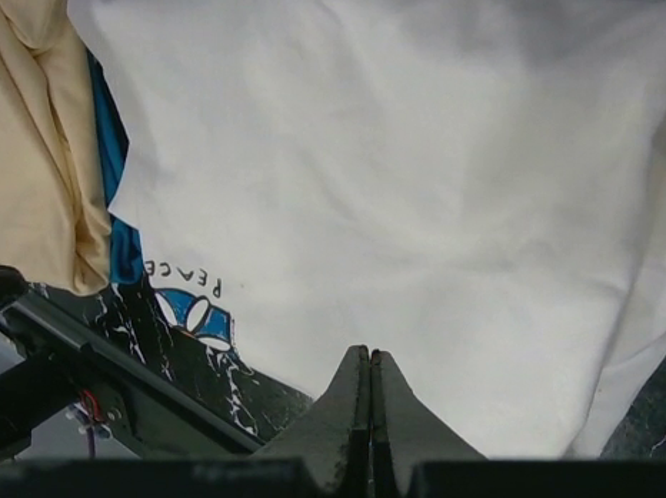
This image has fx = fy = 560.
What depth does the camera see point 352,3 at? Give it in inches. 6.9 in
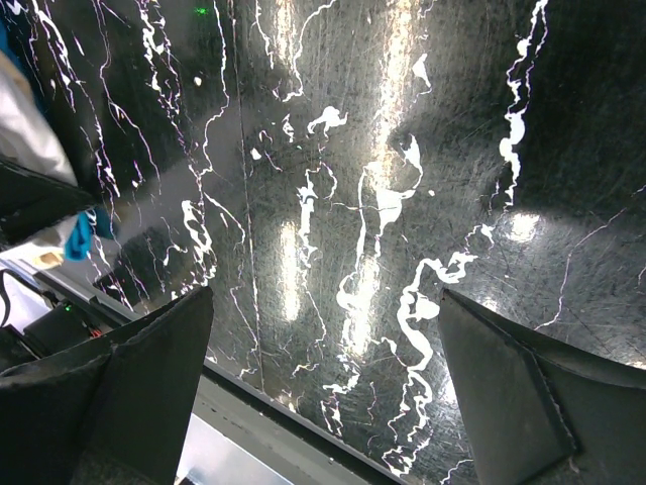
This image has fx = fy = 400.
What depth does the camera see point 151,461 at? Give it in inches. 3.9 in
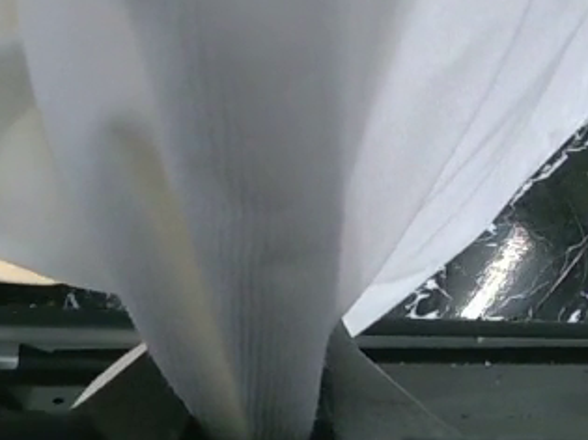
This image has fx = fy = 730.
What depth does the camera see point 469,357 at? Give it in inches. 18.5 in
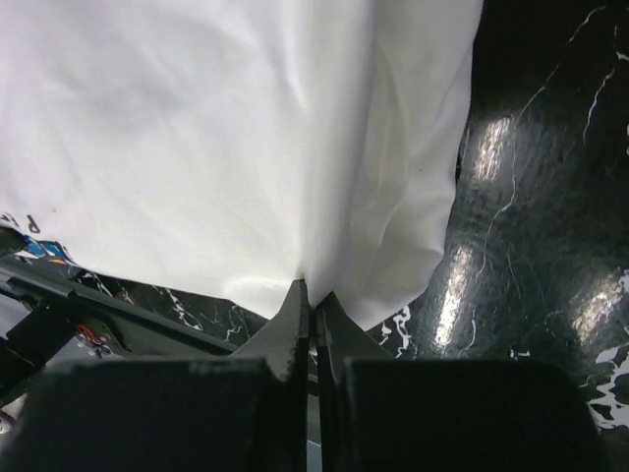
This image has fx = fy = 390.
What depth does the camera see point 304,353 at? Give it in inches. 3.2 in
